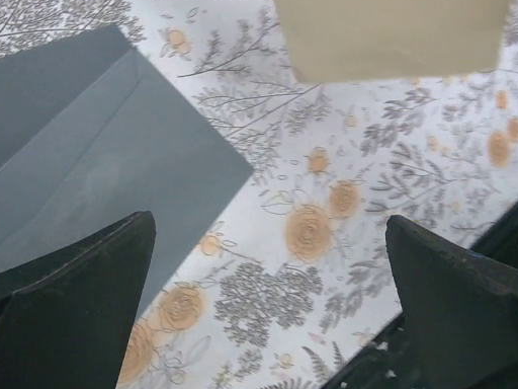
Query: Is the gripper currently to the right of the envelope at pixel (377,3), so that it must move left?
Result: No
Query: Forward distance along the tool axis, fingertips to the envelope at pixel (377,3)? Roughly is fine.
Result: Approx. 91 mm
